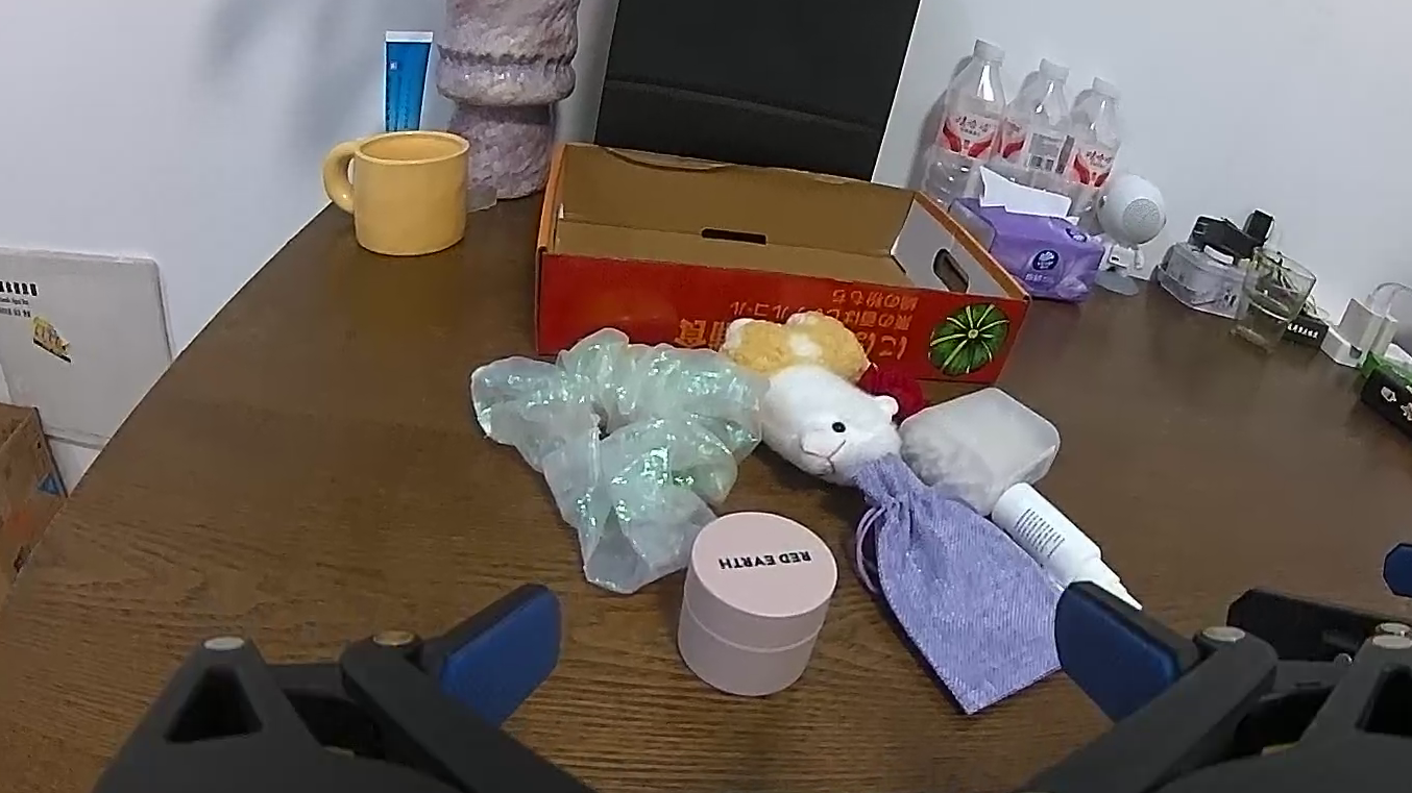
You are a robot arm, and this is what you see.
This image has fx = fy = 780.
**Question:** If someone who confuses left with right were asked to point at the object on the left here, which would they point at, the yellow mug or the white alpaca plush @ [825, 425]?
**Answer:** the white alpaca plush

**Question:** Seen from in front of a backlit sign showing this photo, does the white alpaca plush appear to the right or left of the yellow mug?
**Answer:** right

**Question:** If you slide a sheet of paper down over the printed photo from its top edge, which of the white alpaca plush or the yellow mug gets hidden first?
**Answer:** the yellow mug

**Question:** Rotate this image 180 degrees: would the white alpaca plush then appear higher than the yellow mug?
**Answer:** yes

